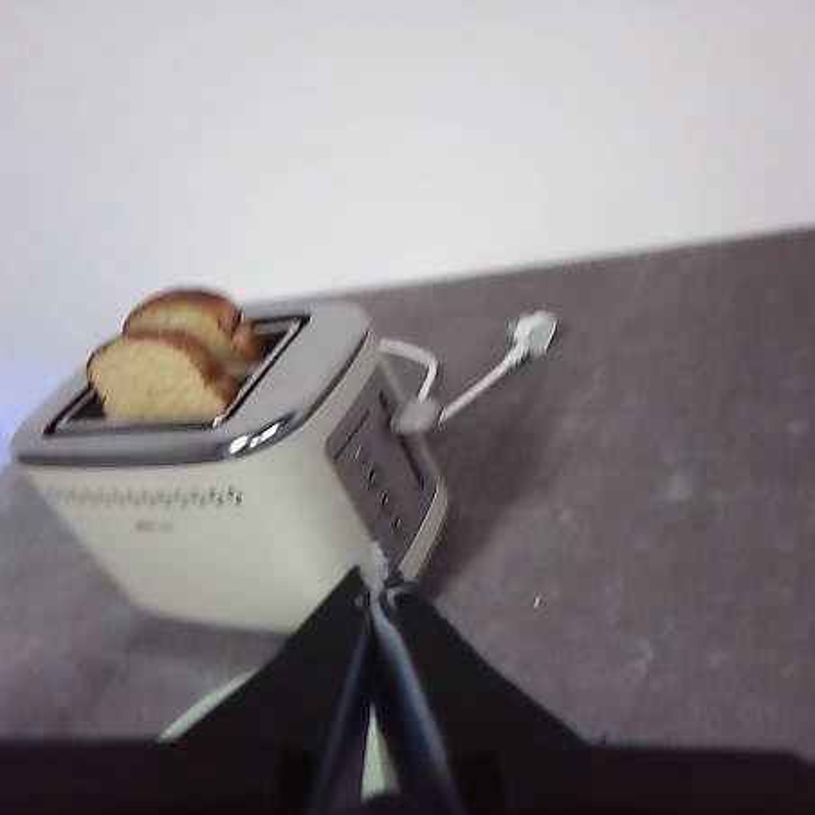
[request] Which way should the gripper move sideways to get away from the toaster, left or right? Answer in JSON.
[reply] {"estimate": "right"}
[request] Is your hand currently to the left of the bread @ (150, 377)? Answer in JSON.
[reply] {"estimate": false}
